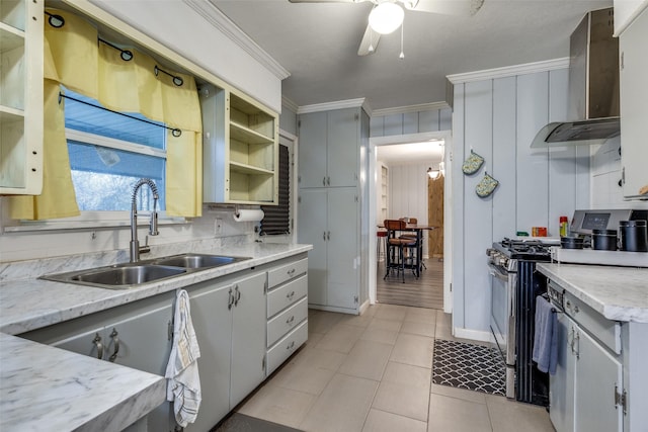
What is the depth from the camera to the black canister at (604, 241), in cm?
170.6
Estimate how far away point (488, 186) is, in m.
2.889
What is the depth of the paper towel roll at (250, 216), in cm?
252.1
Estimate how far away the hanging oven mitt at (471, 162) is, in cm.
293.2
